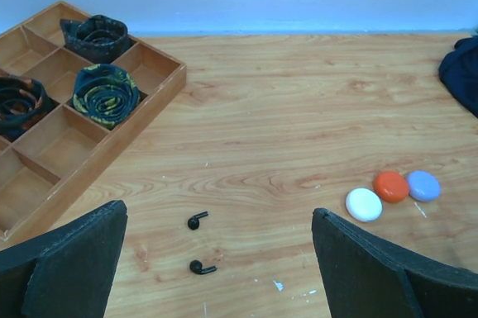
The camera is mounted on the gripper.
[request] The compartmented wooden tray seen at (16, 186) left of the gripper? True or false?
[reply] true
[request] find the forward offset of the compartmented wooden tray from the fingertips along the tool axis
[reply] 0.163 meters
